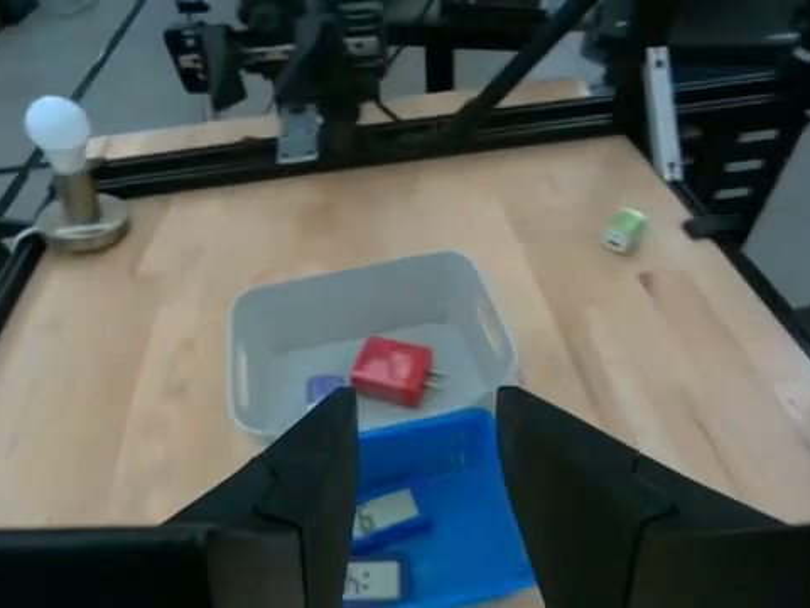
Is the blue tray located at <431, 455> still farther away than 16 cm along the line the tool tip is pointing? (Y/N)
Y.
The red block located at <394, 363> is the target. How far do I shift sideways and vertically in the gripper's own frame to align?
0.5 cm right, then 13.3 cm down.
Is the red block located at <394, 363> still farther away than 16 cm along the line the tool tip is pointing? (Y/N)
Y.
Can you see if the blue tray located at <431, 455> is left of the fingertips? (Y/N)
N.
